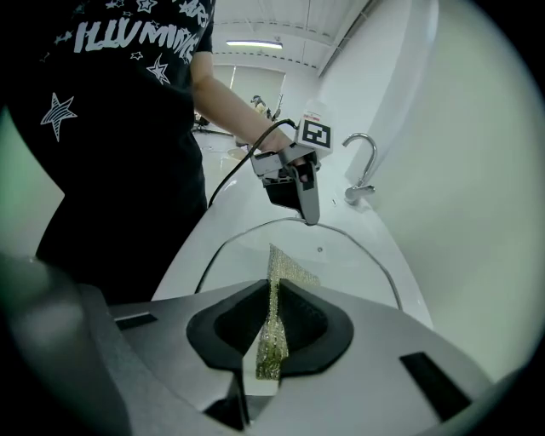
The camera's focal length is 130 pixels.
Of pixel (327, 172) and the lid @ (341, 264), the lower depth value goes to the lid @ (341, 264).
